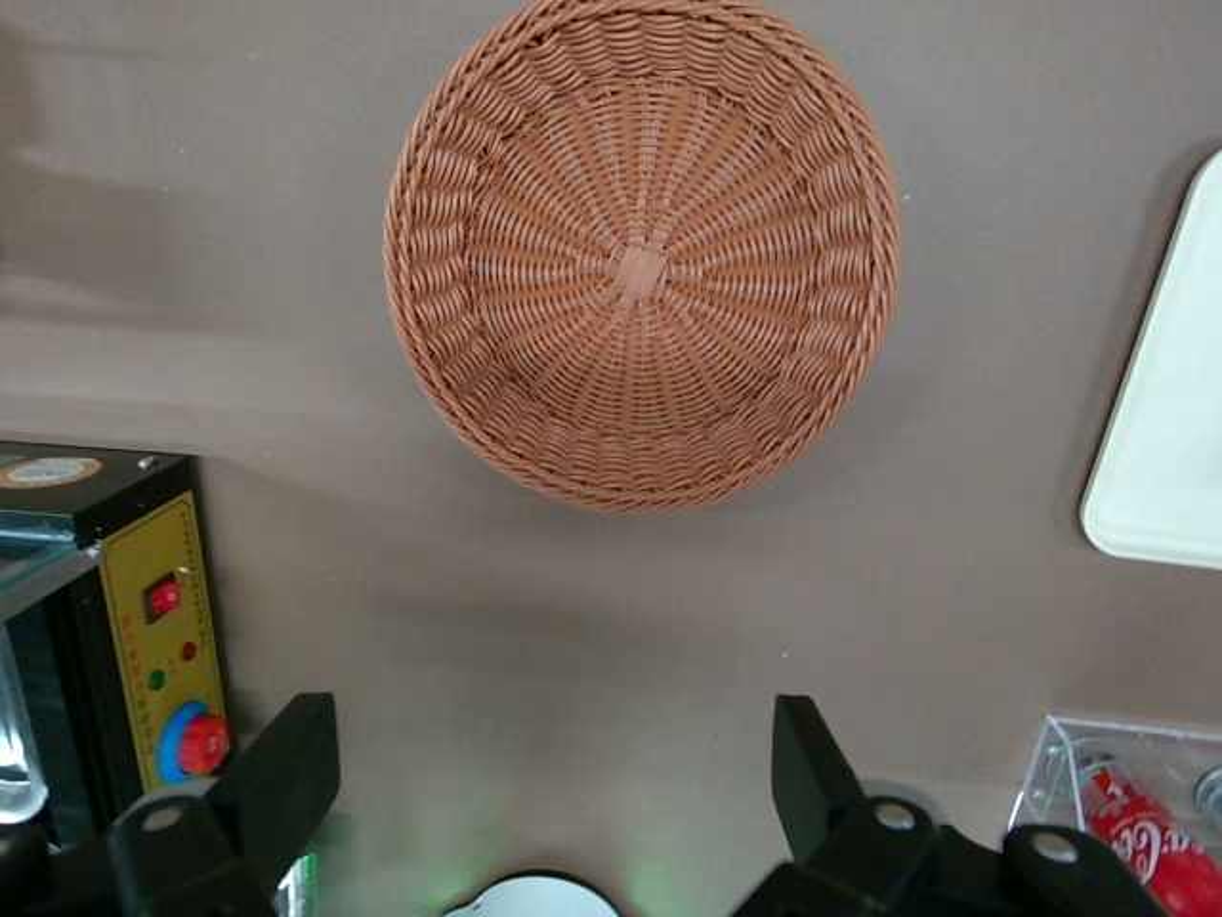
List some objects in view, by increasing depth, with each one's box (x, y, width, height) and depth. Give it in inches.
brown wicker basket: [384, 0, 515, 510], 18.3 in
red soda can: [1073, 739, 149, 178], 18.3 in
white plastic tray: [1083, 153, 139, 416], 19.5 in
clear plastic container: [1010, 716, 212, 146], 22.1 in

